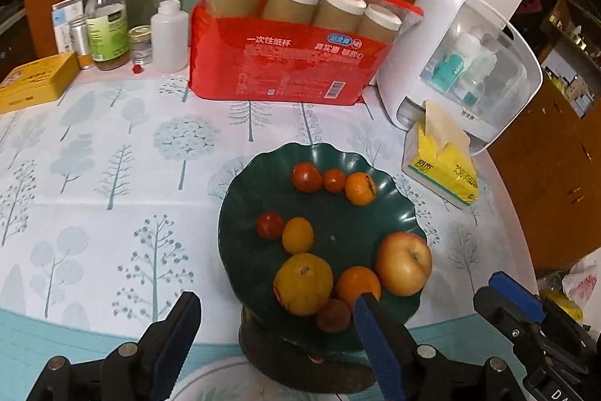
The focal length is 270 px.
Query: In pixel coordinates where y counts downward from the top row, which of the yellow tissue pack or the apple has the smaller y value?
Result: The yellow tissue pack.
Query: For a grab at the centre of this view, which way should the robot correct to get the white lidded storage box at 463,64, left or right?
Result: Right.
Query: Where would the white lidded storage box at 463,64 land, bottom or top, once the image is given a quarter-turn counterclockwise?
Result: Top.
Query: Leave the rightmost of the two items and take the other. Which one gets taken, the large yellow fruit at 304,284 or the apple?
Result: The large yellow fruit.
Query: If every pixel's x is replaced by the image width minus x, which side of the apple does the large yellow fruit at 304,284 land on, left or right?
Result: Right.
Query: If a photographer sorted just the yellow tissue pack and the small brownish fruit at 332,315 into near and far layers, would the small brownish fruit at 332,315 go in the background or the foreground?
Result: The foreground.
